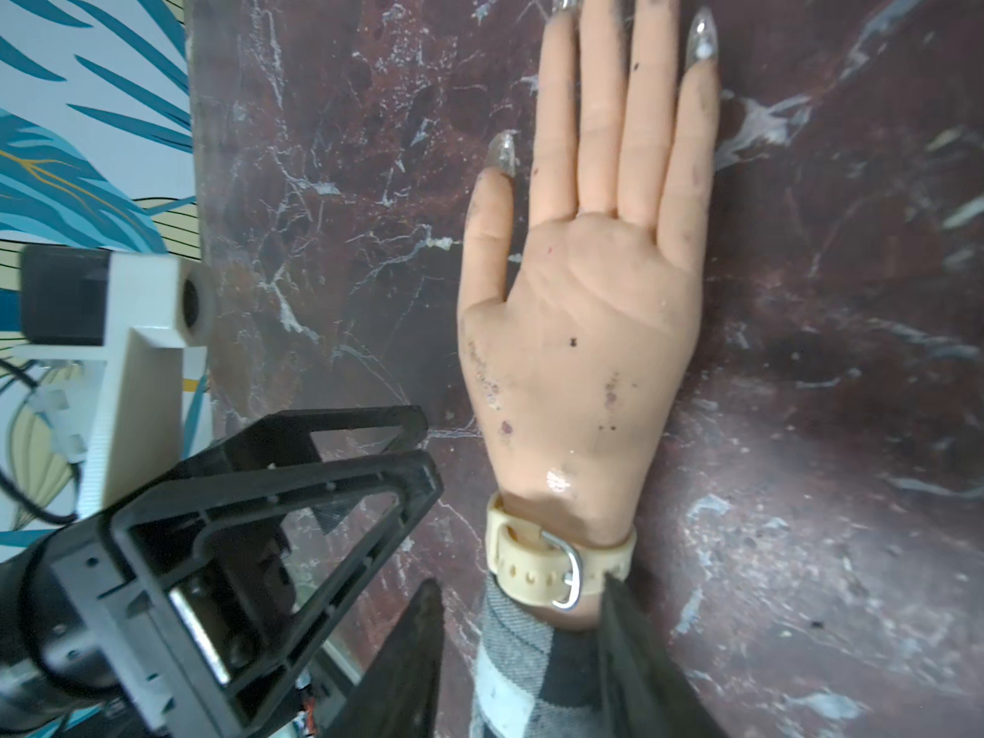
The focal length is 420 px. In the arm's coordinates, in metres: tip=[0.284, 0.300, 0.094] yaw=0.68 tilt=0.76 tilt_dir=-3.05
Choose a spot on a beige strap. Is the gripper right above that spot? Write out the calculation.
Beige strap: pixel (530, 564)
Where the gripper would land: (616, 523)
Gap right in the image ≈ -0.018 m
Gap up in the image ≈ -0.009 m
Image right, in the arm's axes = (cos(yaw), sin(yaw)) = (cos(0.68), sin(0.68)) = (0.778, 0.629)
Image up, in the arm's axes = (-sin(yaw), cos(yaw)) = (-0.629, 0.778)
Move = gap right * image right + gap up * image up = -0.018 * (0.778, 0.629) + (-0.009) * (-0.629, 0.778) = (-0.008, -0.018) m
Goal = tip + move = (0.284, 0.300) + (-0.008, -0.018) = (0.276, 0.282) m
Distance to move = sqrt((-0.008)^2 + (-0.018)^2) = 0.01970 m
Lined up (within 0.02 m)? 0.01970 < 0.02, so yes
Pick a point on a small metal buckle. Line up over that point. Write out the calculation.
Small metal buckle: pixel (571, 580)
Where the gripper would land: (616, 523)
Gap right in the image ≈ -0.007 m
Gap up in the image ≈ -0.014 m
Image right, in the arm's axes = (cos(yaw), sin(yaw)) = (cos(0.68), sin(0.68)) = (0.778, 0.629)
Image up, in the arm's axes = (-sin(yaw), cos(yaw)) = (-0.629, 0.778)
Move = gap right * image right + gap up * image up = -0.007 * (0.778, 0.629) + (-0.014) * (-0.629, 0.778) = (0.003, -0.015) m
Goal = tip + move = (0.284, 0.300) + (0.003, -0.015) = (0.287, 0.285) m
Distance to move = sqrt(0.003^2 + (-0.015)^2) = 0.015 m
Lined up before the move (within 0.02 m)? 0.015 < 0.02, so yes
